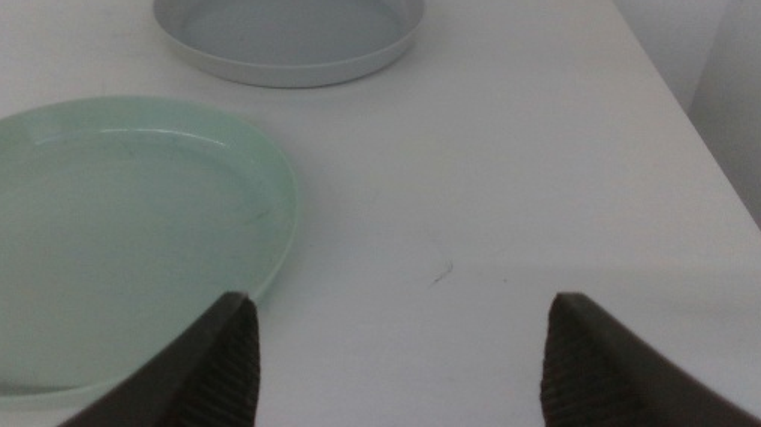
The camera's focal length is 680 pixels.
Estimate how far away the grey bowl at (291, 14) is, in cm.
47.4
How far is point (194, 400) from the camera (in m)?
0.082
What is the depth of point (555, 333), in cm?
11.2
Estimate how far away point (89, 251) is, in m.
0.303
